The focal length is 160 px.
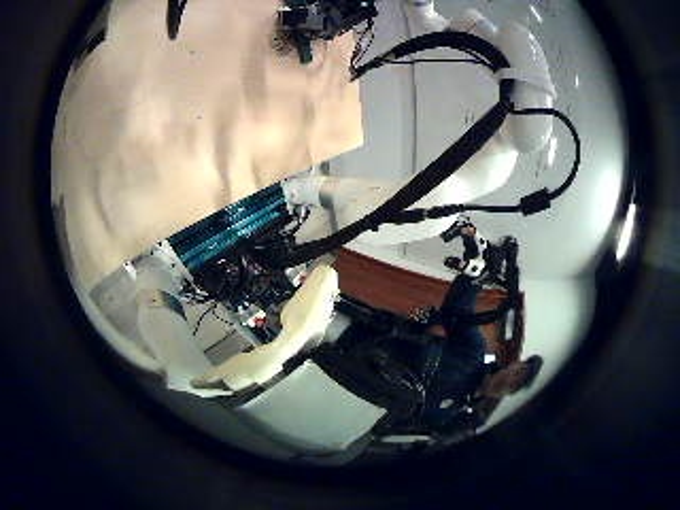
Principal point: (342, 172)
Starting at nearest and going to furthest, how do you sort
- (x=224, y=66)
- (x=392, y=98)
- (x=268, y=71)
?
(x=224, y=66) < (x=268, y=71) < (x=392, y=98)

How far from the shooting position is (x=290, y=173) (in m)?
0.416

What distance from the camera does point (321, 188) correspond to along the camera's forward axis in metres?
0.397

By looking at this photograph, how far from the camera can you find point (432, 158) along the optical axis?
983 millimetres

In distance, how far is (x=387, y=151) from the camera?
1158 millimetres

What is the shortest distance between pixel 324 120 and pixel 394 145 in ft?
2.447

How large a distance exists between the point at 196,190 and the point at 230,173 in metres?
0.077

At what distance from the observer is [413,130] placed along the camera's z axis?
1.007m

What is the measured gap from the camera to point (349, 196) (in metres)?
0.343

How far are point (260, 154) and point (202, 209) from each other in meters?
0.169

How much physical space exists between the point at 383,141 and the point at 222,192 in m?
1.066

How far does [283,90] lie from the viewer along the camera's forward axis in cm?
36.1

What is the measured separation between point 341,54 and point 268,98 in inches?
14.90

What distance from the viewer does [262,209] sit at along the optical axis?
15.70 inches

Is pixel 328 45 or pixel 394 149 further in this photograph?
pixel 394 149

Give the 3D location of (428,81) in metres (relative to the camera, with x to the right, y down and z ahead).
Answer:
(0.537, -0.567, 0.849)

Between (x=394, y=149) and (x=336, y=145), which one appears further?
(x=394, y=149)

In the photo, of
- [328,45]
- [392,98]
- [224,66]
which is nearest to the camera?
[224,66]

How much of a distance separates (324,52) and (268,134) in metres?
0.345

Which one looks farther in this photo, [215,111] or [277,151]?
[277,151]

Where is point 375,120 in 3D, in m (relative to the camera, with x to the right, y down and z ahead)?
(0.239, -0.383, 1.139)

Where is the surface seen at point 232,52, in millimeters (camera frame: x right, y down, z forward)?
(-223, -245, 234)

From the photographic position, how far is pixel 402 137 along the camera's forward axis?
1.062 m
